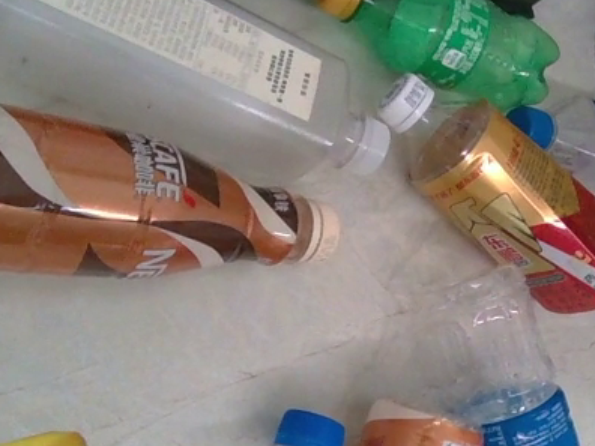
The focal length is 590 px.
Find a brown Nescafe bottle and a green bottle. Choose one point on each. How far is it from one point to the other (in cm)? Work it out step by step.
Brown Nescafe bottle: at (36, 192), depth ~ 19.0 cm
Green bottle: at (433, 29), depth ~ 32.6 cm
Difference in the image plane ~ 17.3 cm
Depth difference = 32.6 - 19.0 = 13.6 cm
Straight-line distance = sqrt(difference in the image plane**2 + depth difference**2) = sqrt(17.3**2 + 13.6**2) = 22.0 cm
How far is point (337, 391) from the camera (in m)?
0.31
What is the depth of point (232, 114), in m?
0.25
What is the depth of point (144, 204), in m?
0.21
